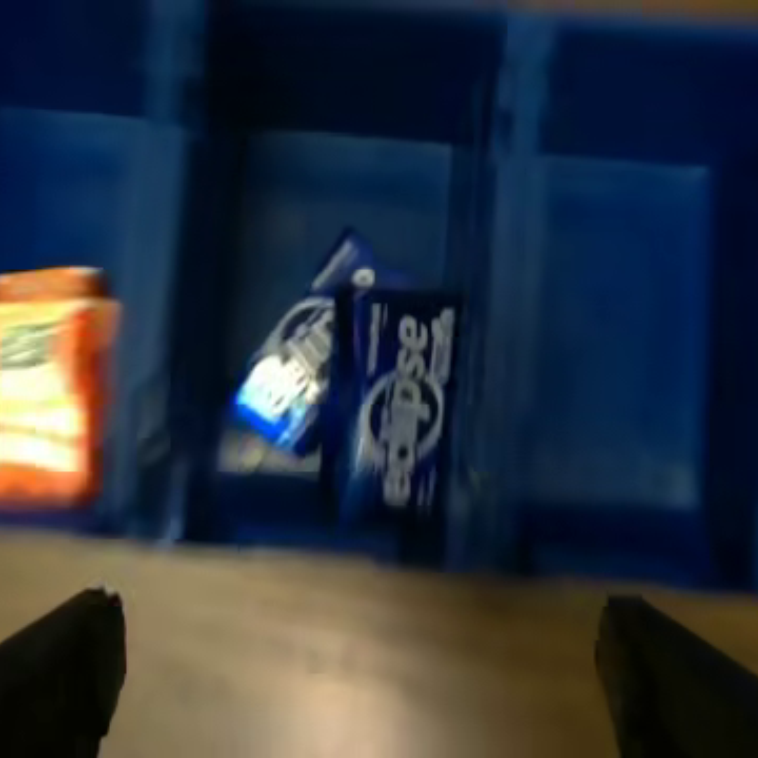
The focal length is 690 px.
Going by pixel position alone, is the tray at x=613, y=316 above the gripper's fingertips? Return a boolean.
true

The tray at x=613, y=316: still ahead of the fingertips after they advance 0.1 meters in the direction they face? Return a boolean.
true

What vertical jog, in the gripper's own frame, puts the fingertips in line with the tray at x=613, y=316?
down: 0.029 meters

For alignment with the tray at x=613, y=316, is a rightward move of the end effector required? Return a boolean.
true

